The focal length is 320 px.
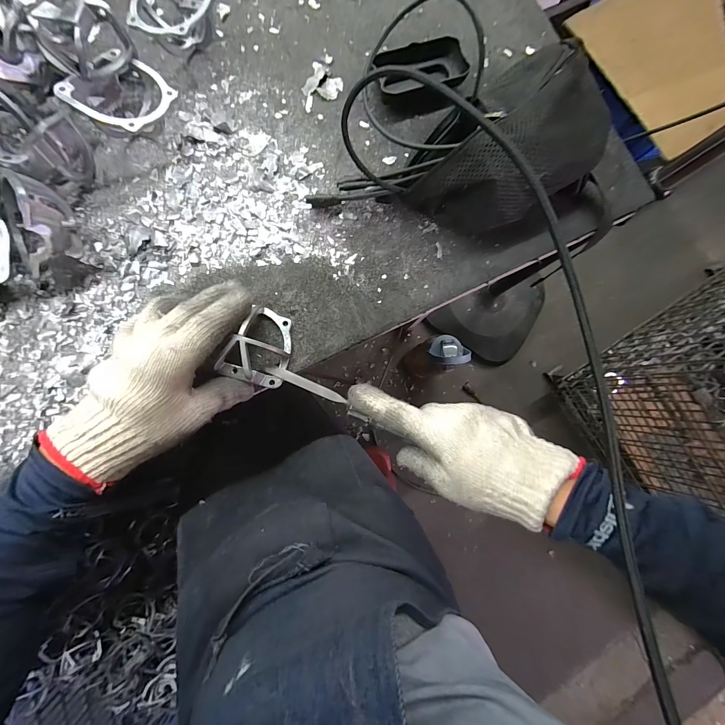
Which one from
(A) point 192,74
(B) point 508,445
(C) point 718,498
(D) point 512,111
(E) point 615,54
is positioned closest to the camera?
(B) point 508,445

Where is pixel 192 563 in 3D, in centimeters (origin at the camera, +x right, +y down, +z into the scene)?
(-21.5, 25.3, 40.5)

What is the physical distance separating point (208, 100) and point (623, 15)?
142.7 cm

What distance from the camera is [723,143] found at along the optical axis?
1.491ft

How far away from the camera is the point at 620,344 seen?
1.21 metres

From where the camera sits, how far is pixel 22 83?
309 millimetres

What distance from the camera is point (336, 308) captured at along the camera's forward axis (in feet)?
1.14

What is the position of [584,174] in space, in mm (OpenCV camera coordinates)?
(246, -208, 356)

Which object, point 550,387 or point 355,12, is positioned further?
point 550,387

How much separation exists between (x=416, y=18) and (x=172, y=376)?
51.5cm

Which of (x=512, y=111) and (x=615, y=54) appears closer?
(x=512, y=111)

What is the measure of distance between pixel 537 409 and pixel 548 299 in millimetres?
415

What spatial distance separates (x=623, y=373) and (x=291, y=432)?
105.1 cm

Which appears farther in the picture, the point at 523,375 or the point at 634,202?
the point at 523,375

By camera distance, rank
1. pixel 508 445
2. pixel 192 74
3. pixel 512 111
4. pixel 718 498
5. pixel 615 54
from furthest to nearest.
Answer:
pixel 615 54 > pixel 718 498 > pixel 192 74 > pixel 512 111 > pixel 508 445

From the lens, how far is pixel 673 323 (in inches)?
45.17

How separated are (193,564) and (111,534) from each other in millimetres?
579

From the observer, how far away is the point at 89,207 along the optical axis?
337 millimetres

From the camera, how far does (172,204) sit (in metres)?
0.34

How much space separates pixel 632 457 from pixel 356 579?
112.8 centimetres

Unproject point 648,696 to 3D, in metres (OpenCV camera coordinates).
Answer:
(0.987, 1.152, 1.110)

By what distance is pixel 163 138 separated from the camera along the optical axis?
1.156 ft

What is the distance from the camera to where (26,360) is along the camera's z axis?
31.4 centimetres
